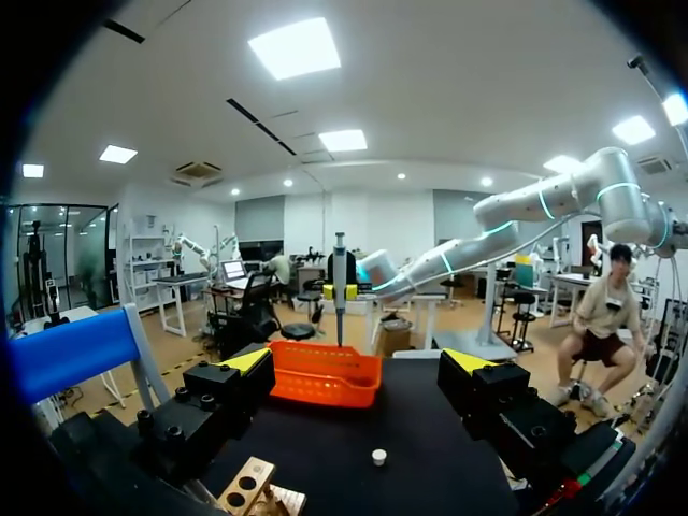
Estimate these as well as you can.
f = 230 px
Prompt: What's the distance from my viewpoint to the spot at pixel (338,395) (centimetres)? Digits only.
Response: 42

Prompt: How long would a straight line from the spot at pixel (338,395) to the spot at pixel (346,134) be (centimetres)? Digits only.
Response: 301

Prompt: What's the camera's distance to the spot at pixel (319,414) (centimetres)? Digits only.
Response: 40

